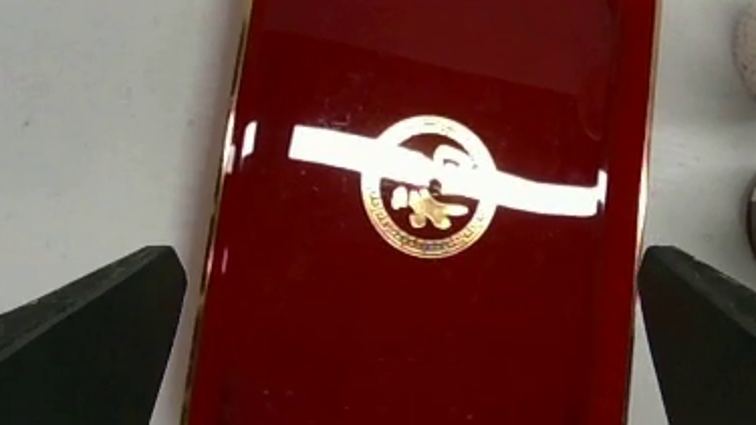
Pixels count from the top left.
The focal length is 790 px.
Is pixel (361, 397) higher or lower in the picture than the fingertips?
lower
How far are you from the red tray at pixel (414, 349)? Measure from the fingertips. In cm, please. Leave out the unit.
15.8
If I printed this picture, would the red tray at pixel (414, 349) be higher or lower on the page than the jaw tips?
lower
